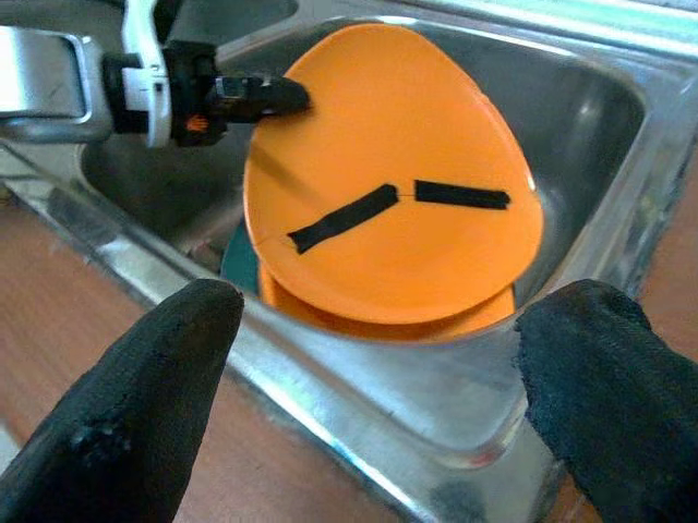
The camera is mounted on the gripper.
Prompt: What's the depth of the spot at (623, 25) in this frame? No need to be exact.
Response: Roughly 16 inches.

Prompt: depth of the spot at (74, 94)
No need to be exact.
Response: Estimated at 10 inches.

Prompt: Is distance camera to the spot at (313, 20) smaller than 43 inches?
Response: Yes

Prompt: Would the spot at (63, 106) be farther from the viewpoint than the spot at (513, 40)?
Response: No

